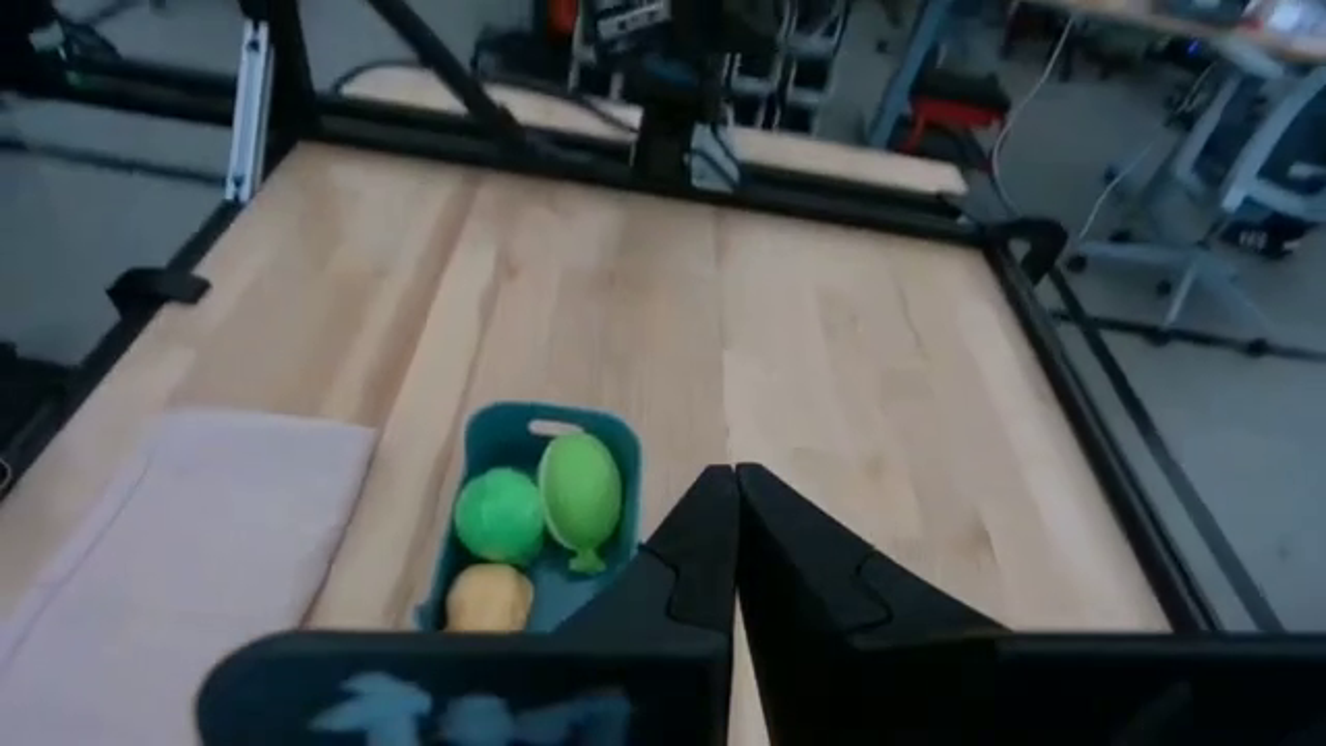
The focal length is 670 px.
Planning a pinch grasp: is the green ball near (500, 504) narrower than the 8.9 cm finger gap? Reply YES or NO.
=> YES
What depth does the camera see the shallow teal plastic tupperware at? Reply in plain English.
=> The depth is 39.8 cm.
